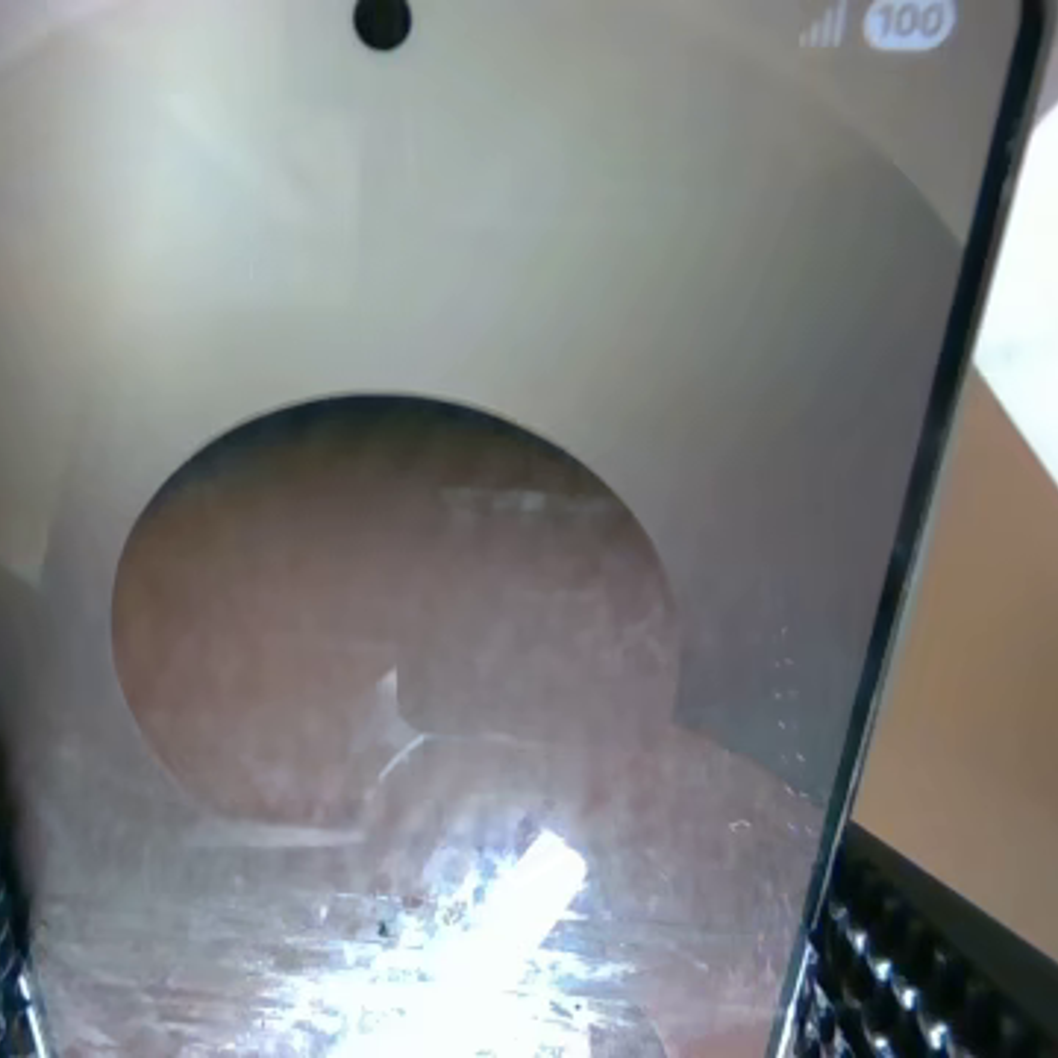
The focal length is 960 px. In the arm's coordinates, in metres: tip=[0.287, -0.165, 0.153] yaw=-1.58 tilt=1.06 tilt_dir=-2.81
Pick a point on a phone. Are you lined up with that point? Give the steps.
Phone: pixel (412, 318)
Going straight down, the gripper lands at: (420, 868)
Error right in the image ≈ 0.021 m
Error up in the image ≈ 0.034 m
Image right, in the arm's axes = (cos(yaw), sin(yaw)) = (cos(-1.58), sin(-1.58)) = (-0.009, -1.000)
Image up, in the arm's axes = (-sin(yaw), cos(yaw)) = (1.000, -0.009)
Move = error right × image right + error up × image up = 0.021 × (-0.009, -1.000) + 0.034 × (1.000, -0.009) = (0.034, -0.021) m
Goal = tip + move = (0.287, -0.165) + (0.034, -0.021) = (0.321, -0.186) m
Distance to move = √(0.034² + (-0.021)²) = 0.040 m
Lined up (within 0.02 m)? 0.040 ≥ 0.02, so no
